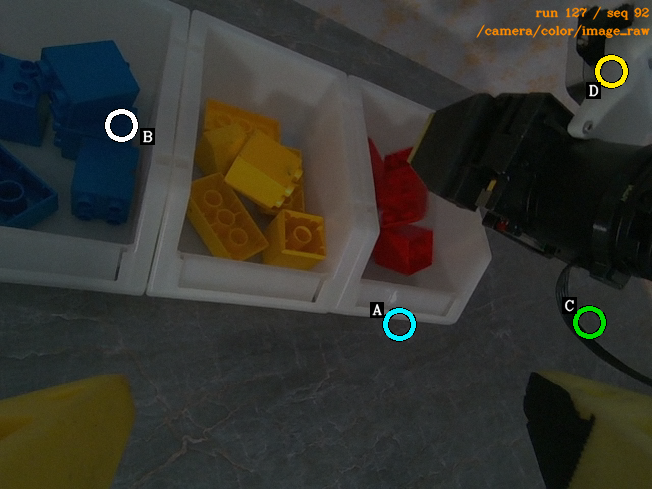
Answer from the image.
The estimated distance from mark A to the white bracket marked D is 0.226 m.
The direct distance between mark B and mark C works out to 0.546 m.
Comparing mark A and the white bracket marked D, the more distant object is mark A.
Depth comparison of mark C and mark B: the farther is mark C.
